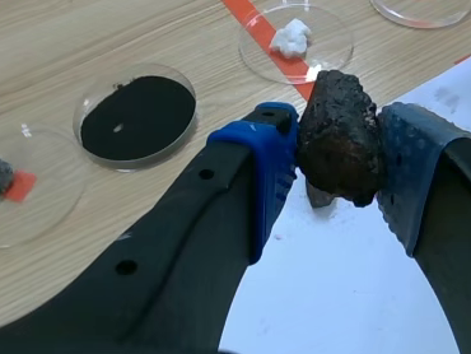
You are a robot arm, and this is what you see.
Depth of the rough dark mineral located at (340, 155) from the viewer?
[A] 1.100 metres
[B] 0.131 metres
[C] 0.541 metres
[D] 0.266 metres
B
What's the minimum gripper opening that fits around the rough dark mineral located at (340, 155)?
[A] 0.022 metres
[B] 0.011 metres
A
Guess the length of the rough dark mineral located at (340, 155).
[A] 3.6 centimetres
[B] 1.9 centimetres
A
